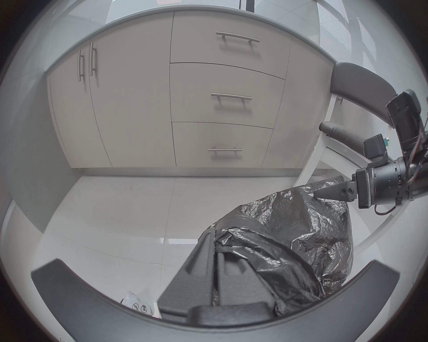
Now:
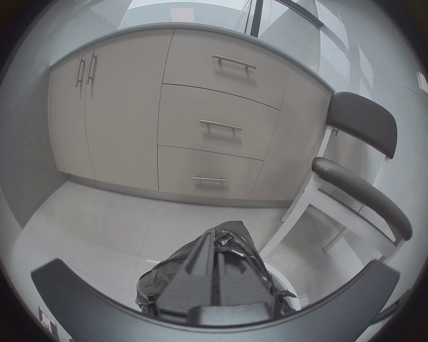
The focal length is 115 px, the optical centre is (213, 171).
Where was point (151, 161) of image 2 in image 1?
[167, 139]
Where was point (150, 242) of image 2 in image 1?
[175, 215]
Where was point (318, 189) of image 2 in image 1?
[327, 147]
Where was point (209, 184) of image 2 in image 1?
[224, 155]
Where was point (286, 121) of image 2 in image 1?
[291, 90]
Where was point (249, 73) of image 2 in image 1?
[253, 46]
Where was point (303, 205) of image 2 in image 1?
[314, 163]
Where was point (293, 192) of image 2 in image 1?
[302, 159]
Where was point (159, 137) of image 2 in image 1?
[173, 114]
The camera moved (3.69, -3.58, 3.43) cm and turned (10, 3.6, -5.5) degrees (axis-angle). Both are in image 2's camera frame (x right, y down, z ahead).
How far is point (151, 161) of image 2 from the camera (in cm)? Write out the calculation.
Match in image 1: (167, 139)
Lens distortion: too large to triangulate
Depth by eye ≈ 43.9 cm
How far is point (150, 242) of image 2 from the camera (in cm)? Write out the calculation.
Match in image 1: (175, 215)
Lens distortion: too large to triangulate
Depth by eye ≈ 38.2 cm
